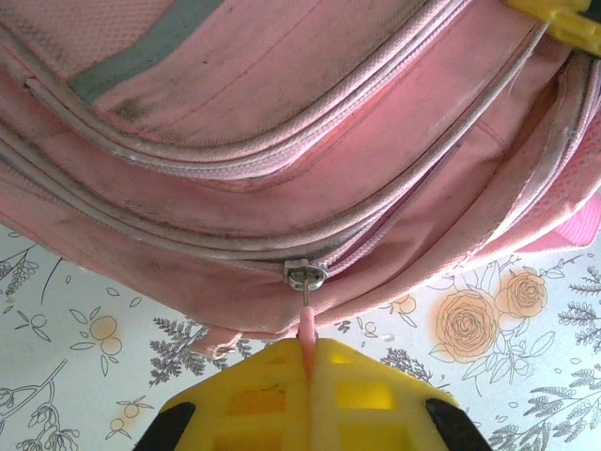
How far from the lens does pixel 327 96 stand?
96mm

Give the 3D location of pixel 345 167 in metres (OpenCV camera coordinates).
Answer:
(0.012, -0.017, 0.107)

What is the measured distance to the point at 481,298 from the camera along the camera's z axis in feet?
0.689

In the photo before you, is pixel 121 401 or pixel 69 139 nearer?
pixel 69 139

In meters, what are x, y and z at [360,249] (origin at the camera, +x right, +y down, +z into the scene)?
(0.018, 0.008, 0.118)

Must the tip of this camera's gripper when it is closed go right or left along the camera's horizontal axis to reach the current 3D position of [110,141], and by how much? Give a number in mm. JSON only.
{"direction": "left", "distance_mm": 52}

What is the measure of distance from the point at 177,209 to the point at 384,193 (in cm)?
6.0

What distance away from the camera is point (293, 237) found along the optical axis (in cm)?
10.4

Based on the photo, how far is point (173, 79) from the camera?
0.316 feet

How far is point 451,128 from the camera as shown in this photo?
4.36 inches

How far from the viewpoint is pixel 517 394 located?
0.683 ft

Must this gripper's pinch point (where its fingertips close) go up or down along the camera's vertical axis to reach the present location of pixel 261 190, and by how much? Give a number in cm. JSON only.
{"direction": "up", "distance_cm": 4.5}

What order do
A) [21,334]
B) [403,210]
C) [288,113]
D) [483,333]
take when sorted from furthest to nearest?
[483,333], [21,334], [403,210], [288,113]

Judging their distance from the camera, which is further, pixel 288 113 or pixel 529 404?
pixel 529 404

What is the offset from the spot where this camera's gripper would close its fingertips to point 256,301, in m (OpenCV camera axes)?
(-0.017, -0.010, 0.024)

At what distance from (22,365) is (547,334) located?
0.929 feet

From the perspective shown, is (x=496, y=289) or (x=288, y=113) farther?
(x=496, y=289)

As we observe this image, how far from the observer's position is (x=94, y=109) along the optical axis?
9.6 centimetres

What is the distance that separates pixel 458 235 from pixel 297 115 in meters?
0.067

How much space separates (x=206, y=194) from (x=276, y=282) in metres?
0.036

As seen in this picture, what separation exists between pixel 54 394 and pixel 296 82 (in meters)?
0.186

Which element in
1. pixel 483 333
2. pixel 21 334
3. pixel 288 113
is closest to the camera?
pixel 288 113

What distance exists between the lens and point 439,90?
0.359 ft

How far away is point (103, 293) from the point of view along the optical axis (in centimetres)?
18.3

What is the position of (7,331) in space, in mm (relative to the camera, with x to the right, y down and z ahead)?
(-144, 51, 175)

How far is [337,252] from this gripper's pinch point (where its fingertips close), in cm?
3.3

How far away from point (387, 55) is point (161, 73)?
2.38 inches
